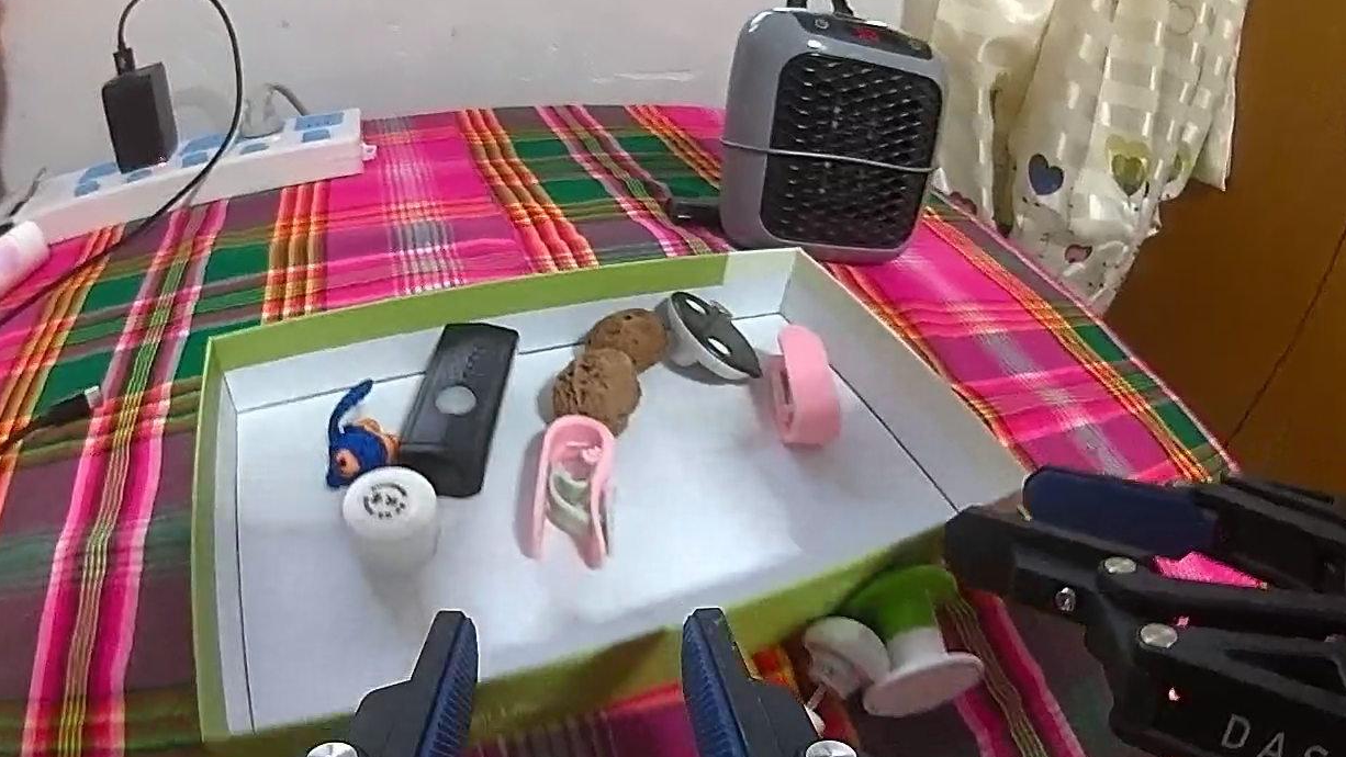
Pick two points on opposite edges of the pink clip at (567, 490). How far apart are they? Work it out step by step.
Actual span: about 2.2 cm
Endpoints: (535, 489), (609, 493)
Span in pixels = sqrt((609 - 535)^2 + (493 - 489)^2) = 74 px
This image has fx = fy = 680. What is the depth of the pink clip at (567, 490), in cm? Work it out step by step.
Distance from the camera = focal length * actual span / span in pixels = 680 * 2.2 / 74 = 20.2 cm
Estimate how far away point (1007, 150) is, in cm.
61.7
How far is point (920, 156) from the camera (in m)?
0.288
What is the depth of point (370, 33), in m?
0.473
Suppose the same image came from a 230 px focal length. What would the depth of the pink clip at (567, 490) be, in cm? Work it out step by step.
Distance from the camera = focal length * actual span / span in pixels = 230 * 2.2 / 74 = 6.8 cm
